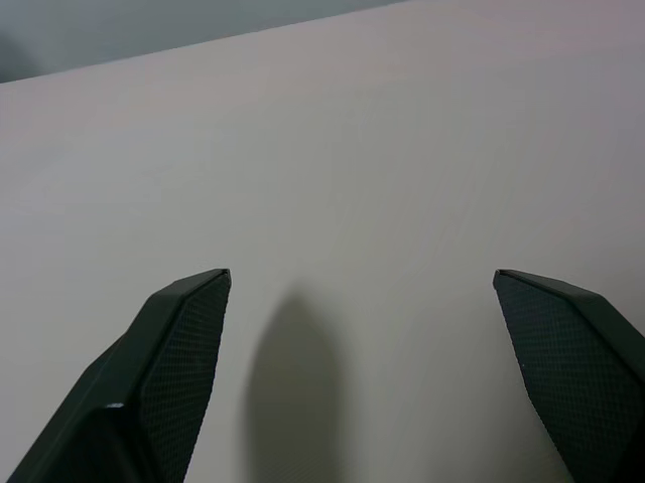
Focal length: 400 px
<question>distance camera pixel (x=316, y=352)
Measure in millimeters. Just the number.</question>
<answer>108</answer>
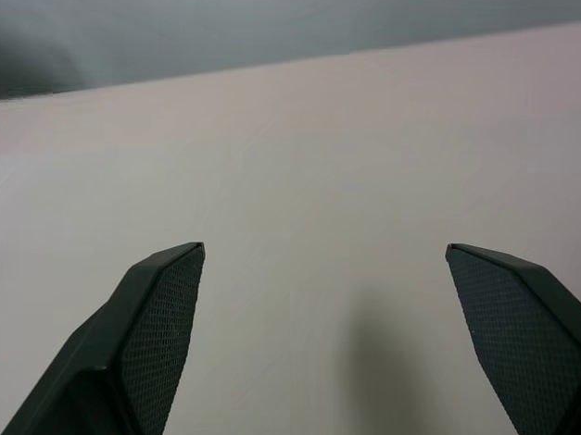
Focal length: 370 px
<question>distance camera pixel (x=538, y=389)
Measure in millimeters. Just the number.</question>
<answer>66</answer>
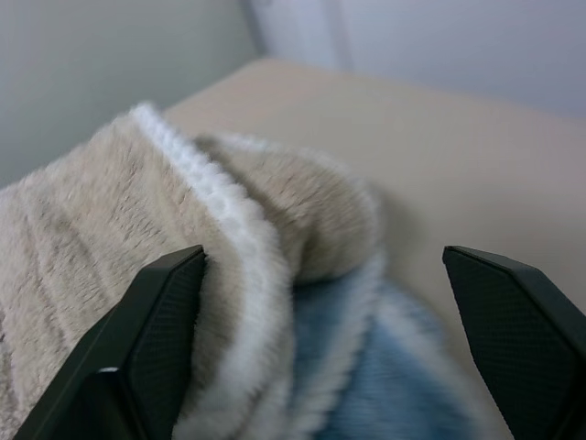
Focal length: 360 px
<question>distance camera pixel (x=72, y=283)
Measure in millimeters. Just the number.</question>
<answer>107</answer>
